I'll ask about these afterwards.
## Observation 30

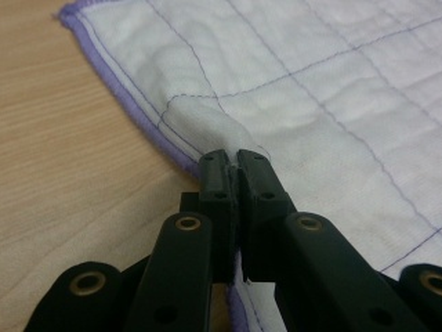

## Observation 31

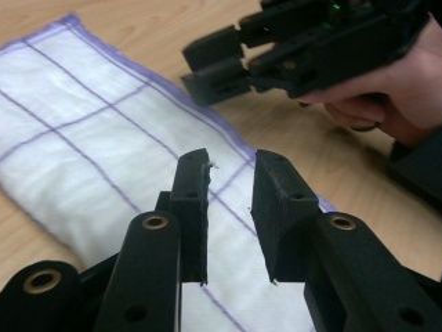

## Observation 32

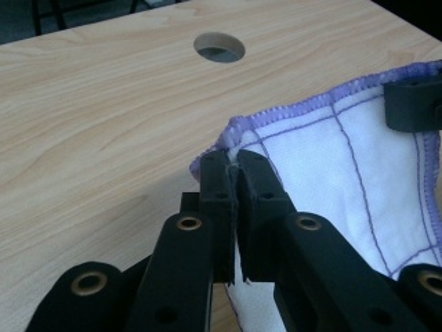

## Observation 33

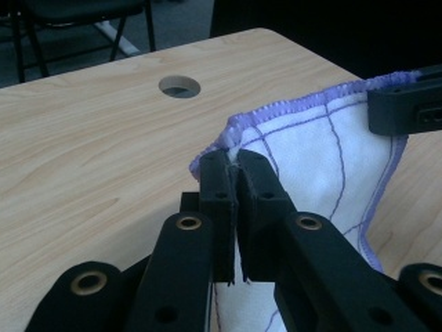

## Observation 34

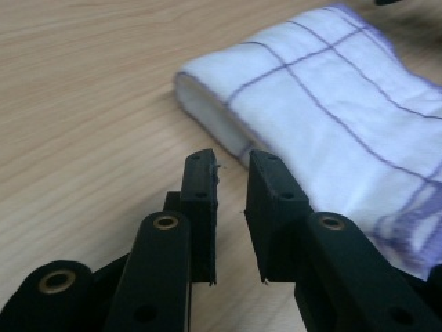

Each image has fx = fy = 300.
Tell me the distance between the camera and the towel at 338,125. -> 148mm
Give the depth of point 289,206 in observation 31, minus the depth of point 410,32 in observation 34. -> -179mm
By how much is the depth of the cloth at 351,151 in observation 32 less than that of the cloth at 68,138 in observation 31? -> 45mm
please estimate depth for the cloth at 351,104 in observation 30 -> 159mm
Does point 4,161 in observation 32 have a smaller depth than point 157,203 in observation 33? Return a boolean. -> True
